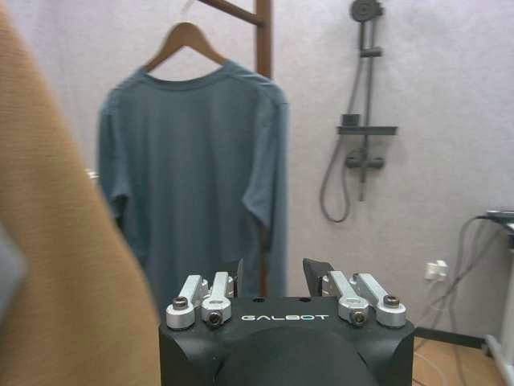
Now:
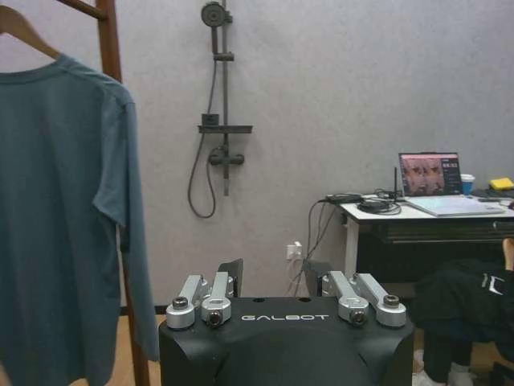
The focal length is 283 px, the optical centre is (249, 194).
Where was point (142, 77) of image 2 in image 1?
[284, 80]
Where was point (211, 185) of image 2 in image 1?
[345, 188]
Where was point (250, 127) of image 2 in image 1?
[395, 128]
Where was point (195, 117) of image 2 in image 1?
[335, 117]
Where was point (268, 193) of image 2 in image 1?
[410, 201]
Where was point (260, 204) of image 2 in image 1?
[399, 213]
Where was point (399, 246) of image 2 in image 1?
out of view
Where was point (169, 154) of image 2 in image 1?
[304, 155]
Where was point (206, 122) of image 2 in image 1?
[345, 123]
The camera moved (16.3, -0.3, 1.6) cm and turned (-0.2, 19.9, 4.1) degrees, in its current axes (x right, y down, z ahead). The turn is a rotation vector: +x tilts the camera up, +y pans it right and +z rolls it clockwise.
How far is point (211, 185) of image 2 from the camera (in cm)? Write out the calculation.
Same point in image 1: (345, 188)
Lens distortion: small
With the camera's turn undone = (345, 188) rotated by (0.2, -19.9, -4.1) degrees = (243, 184)
Disparity in x = 243 - 211 = 32 px
Pixels from centre = 243 - 249 = -6 px
Depth = (focal length * move right - pixels from centre * move ahead) / disparity = (283 * 16.3 - (-6) * 1.6) / 32 = (4612.9 - (-9.6)) / 32 = 4622.5 / 32 = 144.5 cm
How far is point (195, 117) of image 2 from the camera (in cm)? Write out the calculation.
Same point in image 1: (335, 117)
Lens distortion: small
With the camera's turn undone = (335, 117) rotated by (0.2, -19.9, -4.1) degrees = (229, 117)
Disparity in x = 229 - 195 = 34 px
Pixels from centre = 229 - 249 = -20 px
Depth = (focal length * move right - pixels from centre * move ahead) / disparity = (283 * 16.3 - (-20) * 1.6) / 34 = (4612.9 - (-32)) / 34 = 4644.9 / 34 = 136.6 cm
